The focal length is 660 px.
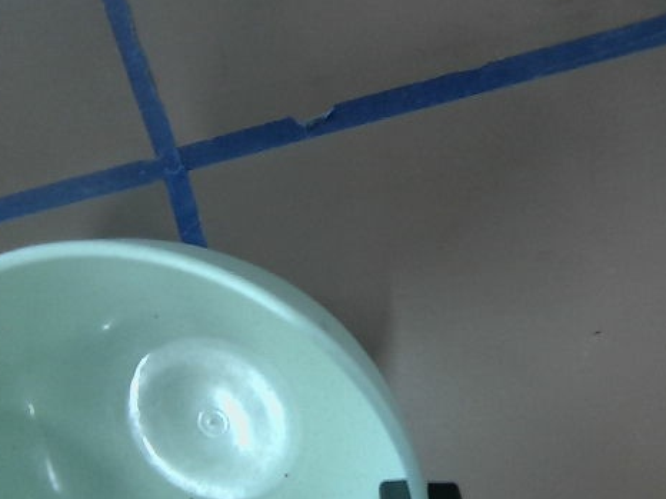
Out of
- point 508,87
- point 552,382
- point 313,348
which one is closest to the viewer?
point 313,348

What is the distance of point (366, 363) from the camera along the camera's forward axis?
0.559ft

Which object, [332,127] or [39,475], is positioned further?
[332,127]

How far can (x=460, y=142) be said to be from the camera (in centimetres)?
25.4

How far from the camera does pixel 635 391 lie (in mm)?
267

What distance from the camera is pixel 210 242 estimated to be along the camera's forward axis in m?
0.281

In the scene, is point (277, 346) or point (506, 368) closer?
point (277, 346)

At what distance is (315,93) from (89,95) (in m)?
0.091

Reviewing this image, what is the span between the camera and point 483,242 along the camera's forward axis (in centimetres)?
26.2

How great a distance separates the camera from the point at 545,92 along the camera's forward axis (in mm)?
244

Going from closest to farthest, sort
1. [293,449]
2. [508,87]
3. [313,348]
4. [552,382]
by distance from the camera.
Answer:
1. [313,348]
2. [293,449]
3. [508,87]
4. [552,382]

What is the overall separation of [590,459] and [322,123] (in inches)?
7.18

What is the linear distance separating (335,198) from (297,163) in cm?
2.0

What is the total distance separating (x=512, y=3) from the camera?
239 millimetres

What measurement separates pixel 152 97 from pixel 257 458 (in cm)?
14.6

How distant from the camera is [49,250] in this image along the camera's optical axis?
6.03 inches

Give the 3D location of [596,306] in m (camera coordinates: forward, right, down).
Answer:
(0.261, 0.106, 0.023)

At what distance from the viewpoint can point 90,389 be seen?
20.7 centimetres

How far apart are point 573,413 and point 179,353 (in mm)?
168

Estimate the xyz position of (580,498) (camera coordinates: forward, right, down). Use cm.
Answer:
(28.4, 11.0, 11.0)

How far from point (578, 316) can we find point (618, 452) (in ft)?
0.215

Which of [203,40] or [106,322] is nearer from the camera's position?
[106,322]

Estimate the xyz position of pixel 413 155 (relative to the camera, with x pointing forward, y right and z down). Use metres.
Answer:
(0.258, 0.031, -0.036)
